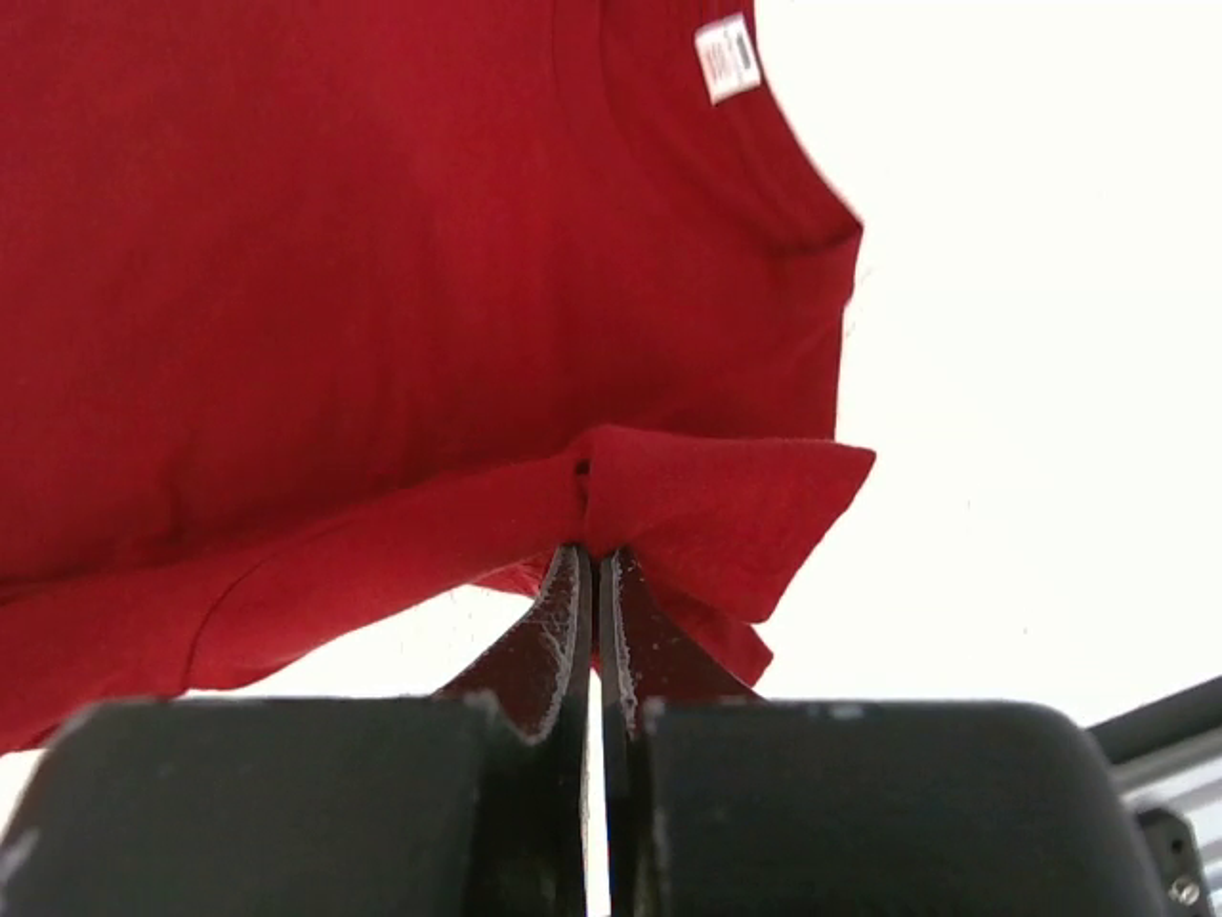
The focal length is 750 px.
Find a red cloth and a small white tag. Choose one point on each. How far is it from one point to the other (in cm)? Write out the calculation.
Red cloth: pixel (358, 266), depth ≈ 29.6 cm
Small white tag: pixel (722, 42), depth ≈ 30.6 cm
Difference across the image ≈ 17.5 cm
Depth difference = 30.6 − 29.6 = 1.0 cm
Distance = √(difference across the image² + depth difference²) = √(17.5² + 1.0²) = 17.5 cm
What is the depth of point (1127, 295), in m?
0.338
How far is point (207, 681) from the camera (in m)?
0.286
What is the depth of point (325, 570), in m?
0.282
